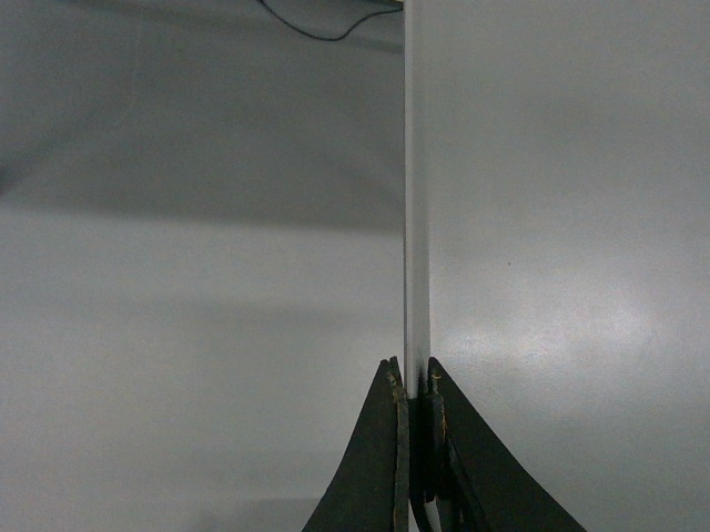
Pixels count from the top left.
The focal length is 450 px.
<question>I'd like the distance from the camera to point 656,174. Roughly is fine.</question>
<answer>That's 5 inches.</answer>
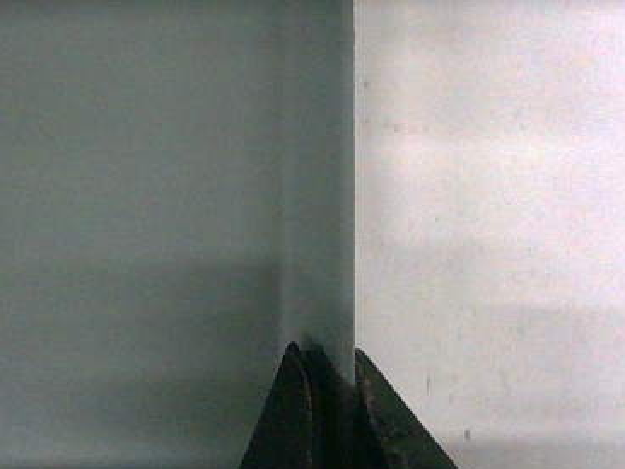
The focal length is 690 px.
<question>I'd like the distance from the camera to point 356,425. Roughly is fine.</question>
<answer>That's 3 inches.</answer>
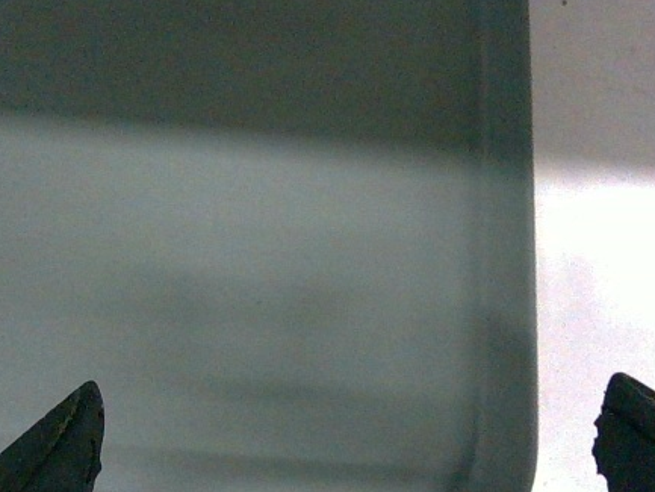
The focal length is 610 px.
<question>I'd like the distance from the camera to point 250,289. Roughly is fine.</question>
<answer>That's 7 inches.</answer>
